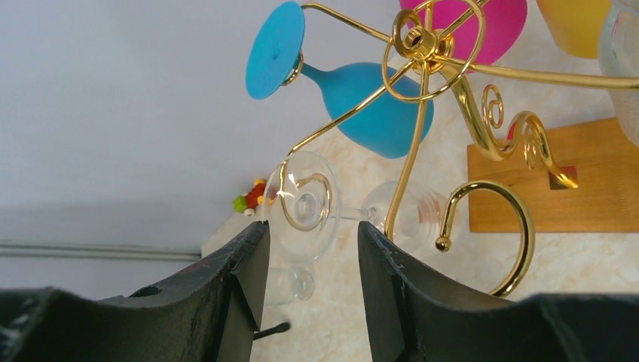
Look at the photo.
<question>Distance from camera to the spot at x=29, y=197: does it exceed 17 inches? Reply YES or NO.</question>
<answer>YES</answer>
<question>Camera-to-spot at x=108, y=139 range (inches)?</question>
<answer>approx. 23.6 inches</answer>
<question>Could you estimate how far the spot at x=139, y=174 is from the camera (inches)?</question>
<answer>approx. 27.5 inches</answer>
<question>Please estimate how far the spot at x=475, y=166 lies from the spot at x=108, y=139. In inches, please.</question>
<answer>approx. 24.7 inches</answer>
